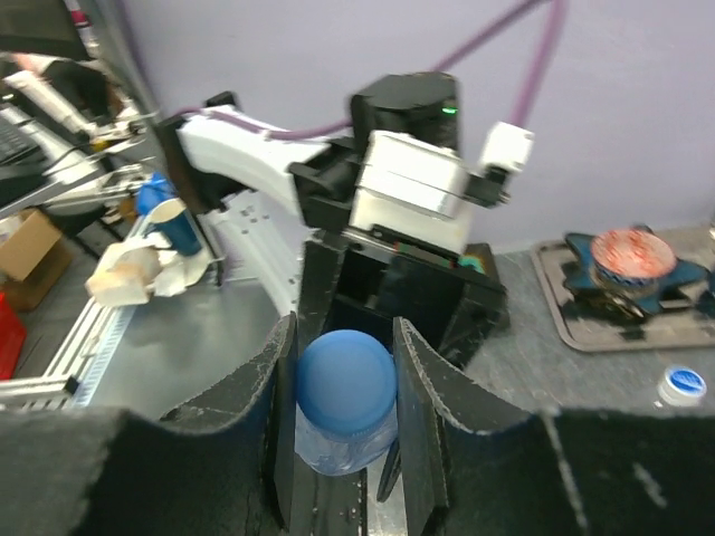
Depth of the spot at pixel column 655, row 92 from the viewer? roughly 27.5 inches
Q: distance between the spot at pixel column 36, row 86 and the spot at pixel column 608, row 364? roughly 58.1 inches
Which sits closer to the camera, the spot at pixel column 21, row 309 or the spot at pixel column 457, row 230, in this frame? the spot at pixel column 457, row 230
